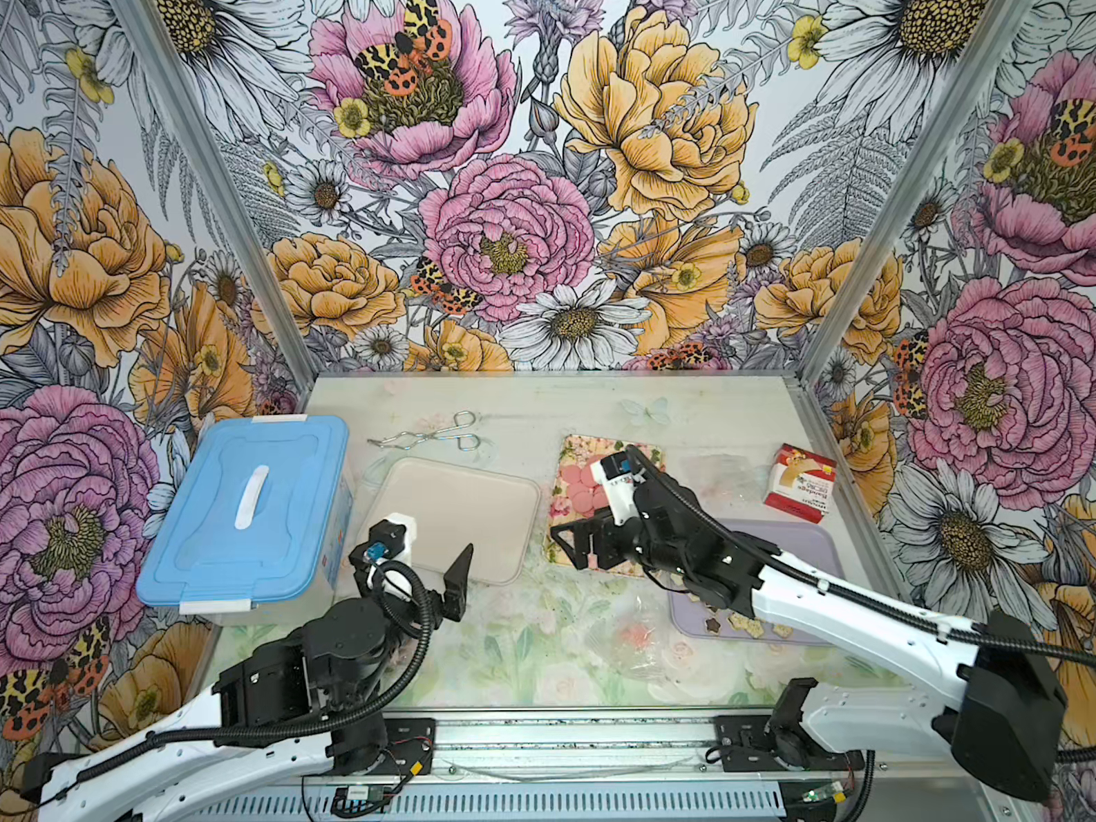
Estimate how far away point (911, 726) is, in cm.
50.6
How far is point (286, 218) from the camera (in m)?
0.981
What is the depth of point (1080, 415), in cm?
65.4
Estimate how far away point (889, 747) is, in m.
0.552
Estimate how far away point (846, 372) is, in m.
1.137
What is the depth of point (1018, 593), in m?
0.739
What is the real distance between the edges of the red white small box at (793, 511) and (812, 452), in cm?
13.4
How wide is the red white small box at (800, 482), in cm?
11.7
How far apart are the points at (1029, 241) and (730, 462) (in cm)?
55.9
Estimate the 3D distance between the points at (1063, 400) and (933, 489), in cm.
26.1
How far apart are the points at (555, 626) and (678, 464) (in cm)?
41.8
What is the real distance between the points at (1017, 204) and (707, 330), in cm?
54.9
